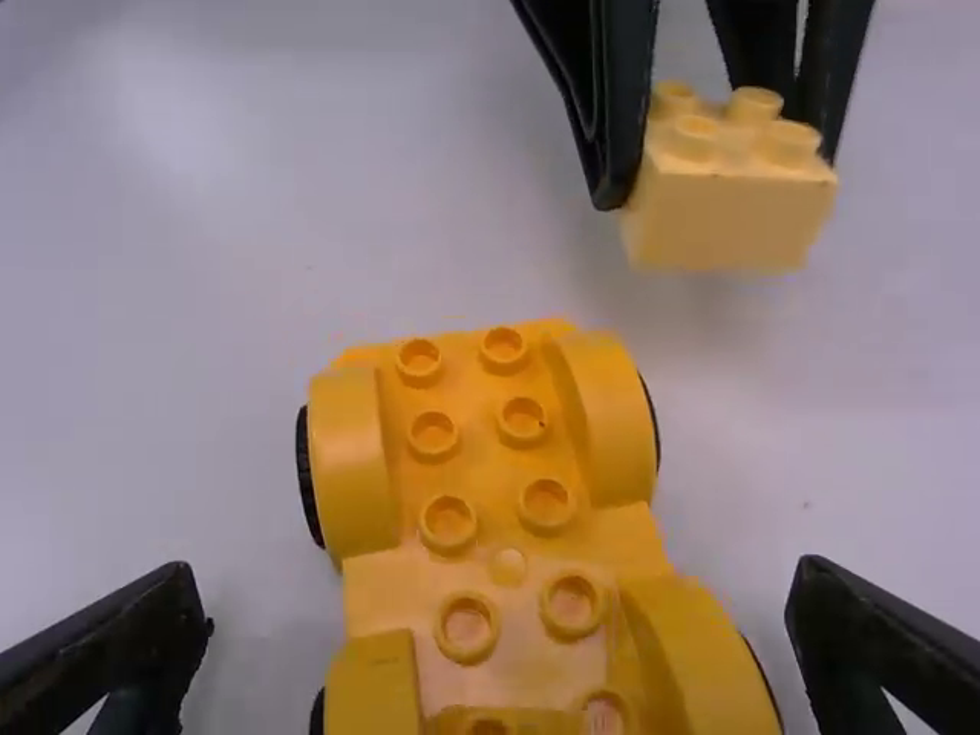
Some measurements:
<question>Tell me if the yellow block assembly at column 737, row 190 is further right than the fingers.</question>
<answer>Yes.</answer>
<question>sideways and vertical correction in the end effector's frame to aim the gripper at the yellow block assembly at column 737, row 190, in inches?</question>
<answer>1.6 in to the right and 2.2 in up.</answer>
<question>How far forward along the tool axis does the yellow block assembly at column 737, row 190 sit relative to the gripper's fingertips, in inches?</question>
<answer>1.3 in.</answer>
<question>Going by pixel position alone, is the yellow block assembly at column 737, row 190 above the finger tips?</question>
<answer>Yes.</answer>
